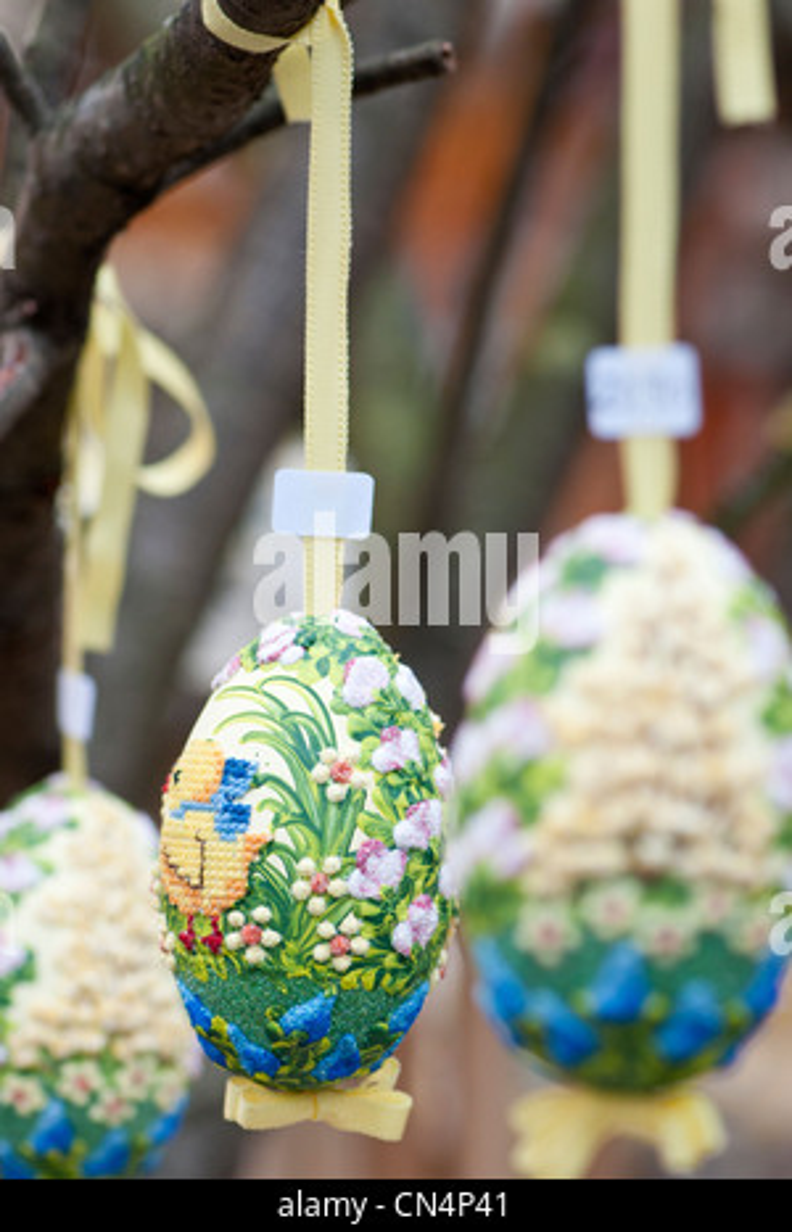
Looking through the camera, the ribbon bow seen at (x=608, y=1117) is about 14.7 inches away.
From the image, the width of the hand-painted egg seen at (x=310, y=856) is estimated at 1.6 inches.
The true width of the small white price tag seen at (x=645, y=391) is 0.7 inches.
In the real scene, the small white price tag seen at (x=645, y=391) and the yellow ribbon seen at (x=117, y=468) are separated by 4.9 inches, point to point.
Of the ribbon bow seen at (x=608, y=1117) and the yellow ribbon seen at (x=117, y=468), the one you would call bigger is the yellow ribbon.
The real-world length of the hand-painted egg seen at (x=310, y=856) comes to approximately 2.7 inches.
From the viewpoint of this photo, the hand-painted egg seen at (x=310, y=856) is 13.0 inches away.
